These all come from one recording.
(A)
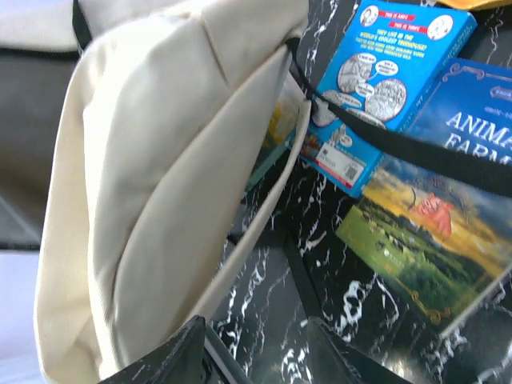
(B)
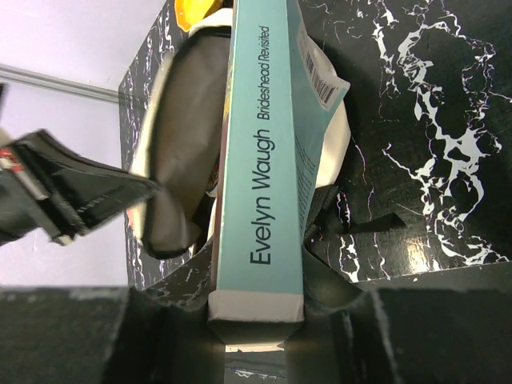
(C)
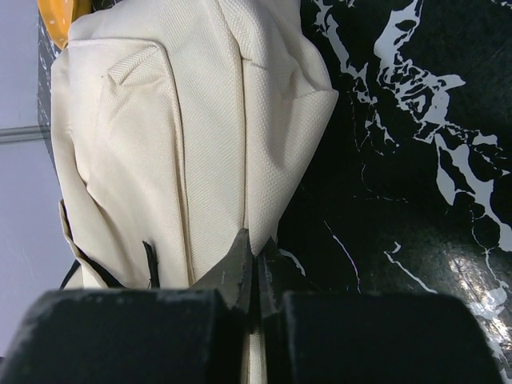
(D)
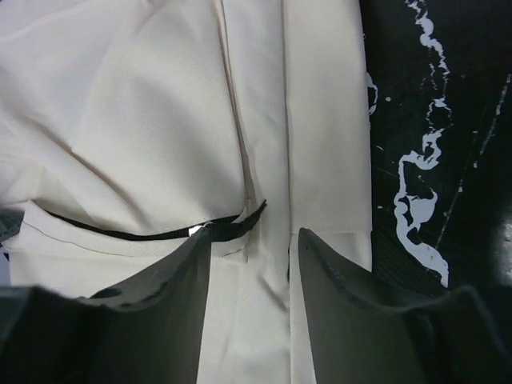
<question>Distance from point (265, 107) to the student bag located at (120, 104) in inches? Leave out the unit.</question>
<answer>3.9</answer>
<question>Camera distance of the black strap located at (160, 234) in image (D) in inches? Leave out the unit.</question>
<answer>8.3</answer>
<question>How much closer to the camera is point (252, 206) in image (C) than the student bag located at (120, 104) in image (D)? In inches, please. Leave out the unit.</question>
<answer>3.6</answer>
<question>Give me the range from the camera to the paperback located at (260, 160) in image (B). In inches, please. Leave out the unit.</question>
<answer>3.4</answer>
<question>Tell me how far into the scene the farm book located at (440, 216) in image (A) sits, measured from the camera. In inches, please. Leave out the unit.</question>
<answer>10.6</answer>
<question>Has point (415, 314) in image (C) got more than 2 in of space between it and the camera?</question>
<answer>No</answer>
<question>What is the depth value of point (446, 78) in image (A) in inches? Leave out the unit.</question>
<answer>10.5</answer>
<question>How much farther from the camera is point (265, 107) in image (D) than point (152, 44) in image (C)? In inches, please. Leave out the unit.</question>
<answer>1.3</answer>
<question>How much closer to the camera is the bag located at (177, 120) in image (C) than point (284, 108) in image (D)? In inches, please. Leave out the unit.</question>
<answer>1.5</answer>
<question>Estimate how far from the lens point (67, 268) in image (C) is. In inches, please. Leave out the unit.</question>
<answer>30.6</answer>
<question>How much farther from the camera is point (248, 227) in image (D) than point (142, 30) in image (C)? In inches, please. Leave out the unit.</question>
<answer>1.4</answer>
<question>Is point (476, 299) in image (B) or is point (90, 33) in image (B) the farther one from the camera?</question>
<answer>point (90, 33) in image (B)</answer>
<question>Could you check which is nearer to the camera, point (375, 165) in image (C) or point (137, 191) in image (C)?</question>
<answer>point (375, 165) in image (C)</answer>
